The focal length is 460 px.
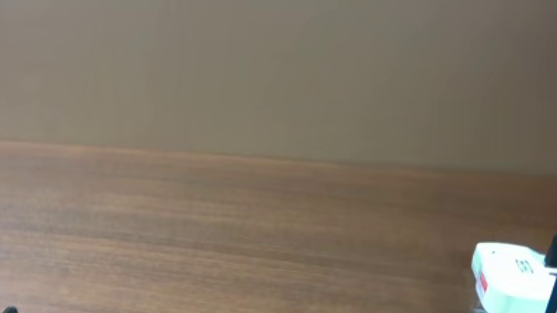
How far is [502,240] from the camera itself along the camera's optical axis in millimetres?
470

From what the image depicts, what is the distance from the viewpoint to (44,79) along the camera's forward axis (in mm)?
643

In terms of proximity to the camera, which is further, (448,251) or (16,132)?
(16,132)

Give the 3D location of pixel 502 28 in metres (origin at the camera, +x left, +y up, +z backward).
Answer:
(-0.256, 0.146, -0.546)

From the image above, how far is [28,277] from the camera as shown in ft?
1.280

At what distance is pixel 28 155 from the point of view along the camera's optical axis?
0.643m

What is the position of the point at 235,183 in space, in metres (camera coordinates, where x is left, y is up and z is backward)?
(0.056, -0.034, -0.570)

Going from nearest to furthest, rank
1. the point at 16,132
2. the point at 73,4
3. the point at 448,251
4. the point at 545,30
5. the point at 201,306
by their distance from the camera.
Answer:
the point at 201,306 → the point at 448,251 → the point at 545,30 → the point at 73,4 → the point at 16,132

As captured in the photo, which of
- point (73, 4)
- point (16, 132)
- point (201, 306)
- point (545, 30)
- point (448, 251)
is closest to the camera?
point (201, 306)

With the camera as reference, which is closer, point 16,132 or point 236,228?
point 236,228

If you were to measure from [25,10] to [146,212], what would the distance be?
0.347 meters

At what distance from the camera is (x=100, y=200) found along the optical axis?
0.524 m

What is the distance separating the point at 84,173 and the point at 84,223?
13.3 cm

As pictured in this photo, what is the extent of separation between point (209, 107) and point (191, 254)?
256mm

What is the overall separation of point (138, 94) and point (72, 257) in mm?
282

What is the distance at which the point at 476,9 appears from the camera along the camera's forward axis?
1.775 feet

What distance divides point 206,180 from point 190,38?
0.613 ft

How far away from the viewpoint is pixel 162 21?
0.588 meters

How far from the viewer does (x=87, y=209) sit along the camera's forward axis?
1.650ft

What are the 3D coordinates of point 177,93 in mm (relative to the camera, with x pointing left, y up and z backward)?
(141, 88, -627)

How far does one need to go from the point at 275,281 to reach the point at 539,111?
0.402m

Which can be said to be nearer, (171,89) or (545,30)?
(545,30)

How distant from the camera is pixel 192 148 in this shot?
658 mm
